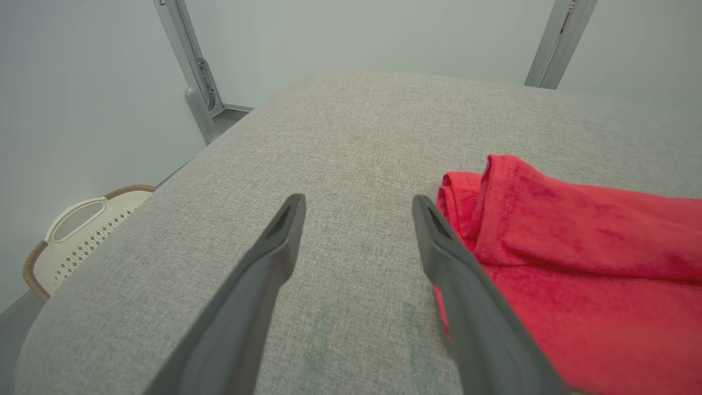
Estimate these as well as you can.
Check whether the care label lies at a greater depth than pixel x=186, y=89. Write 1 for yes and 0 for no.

I don't see the care label anywhere in the frame.

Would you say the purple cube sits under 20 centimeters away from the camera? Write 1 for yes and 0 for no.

This image doesn't seem to have a purple cube in it.

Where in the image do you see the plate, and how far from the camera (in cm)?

I can't find the plate in this picture.

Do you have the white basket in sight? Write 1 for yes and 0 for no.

1

